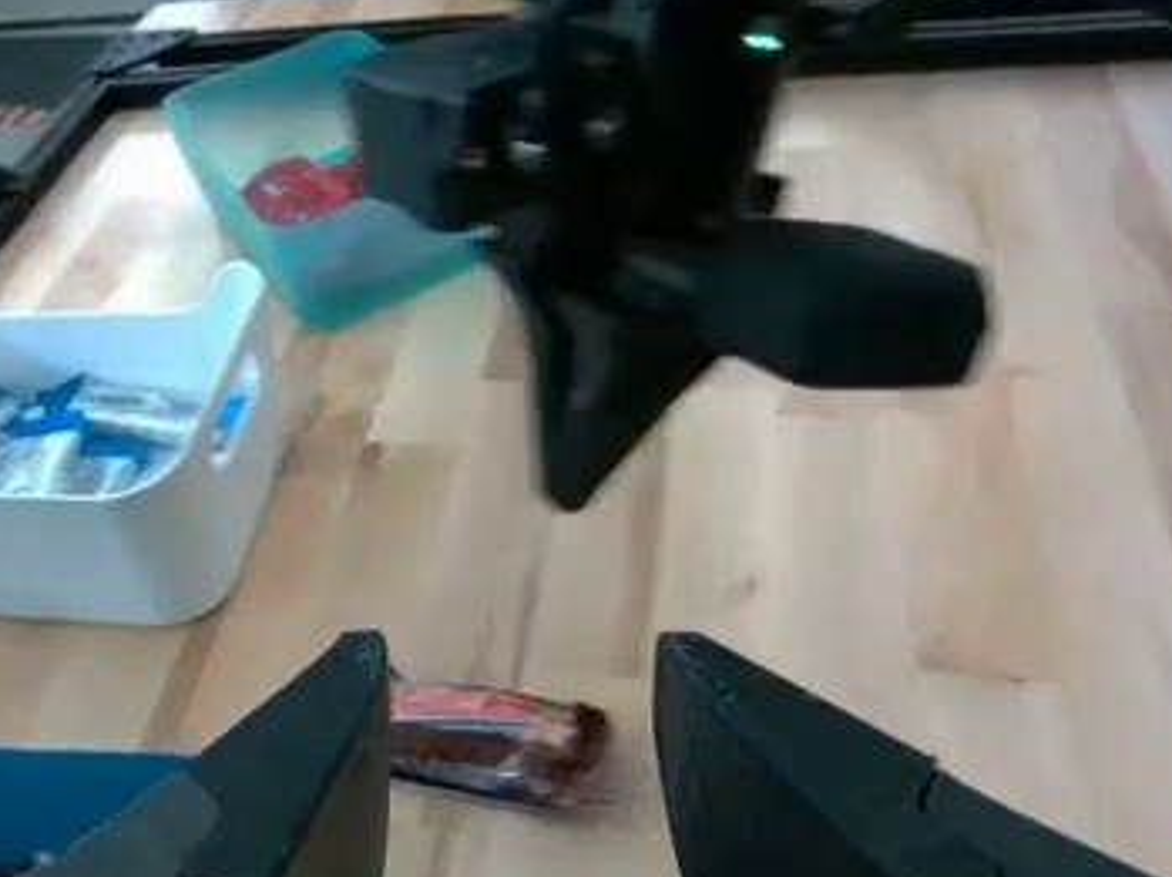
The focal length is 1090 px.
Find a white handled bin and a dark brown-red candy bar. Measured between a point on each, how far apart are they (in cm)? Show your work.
White handled bin: pixel (129, 559), depth ≈ 39.0 cm
Dark brown-red candy bar: pixel (478, 740), depth ≈ 35.8 cm
Offset across the image ≈ 13.6 cm
Depth offset = 39.0 - 35.8 = 3.2 cm
Distance = sqrt(offset across the image^2 + depth offset^2) = sqrt(13.6^2 + 3.2^2) = 14.0 cm
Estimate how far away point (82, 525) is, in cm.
37.6
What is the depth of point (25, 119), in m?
2.751
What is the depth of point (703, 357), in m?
0.300
